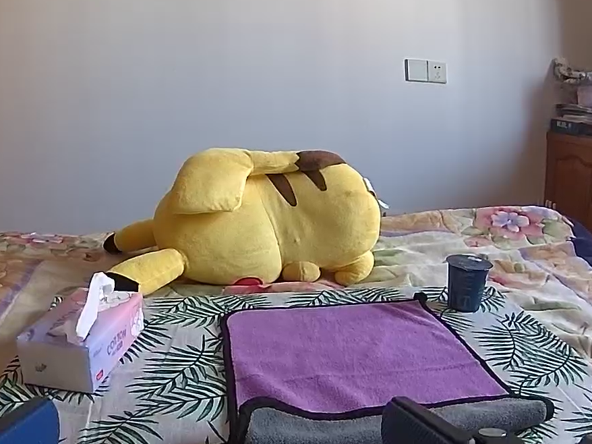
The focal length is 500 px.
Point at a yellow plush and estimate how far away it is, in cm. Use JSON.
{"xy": [267, 216], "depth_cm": 80.7}
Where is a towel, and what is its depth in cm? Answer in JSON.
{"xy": [361, 358], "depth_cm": 52.4}
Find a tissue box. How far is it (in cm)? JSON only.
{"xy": [88, 346], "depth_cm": 46.7}
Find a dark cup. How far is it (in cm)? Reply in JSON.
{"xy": [467, 282], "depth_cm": 62.5}
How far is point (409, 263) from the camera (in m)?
0.896
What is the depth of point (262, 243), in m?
0.797
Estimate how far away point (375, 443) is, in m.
0.379
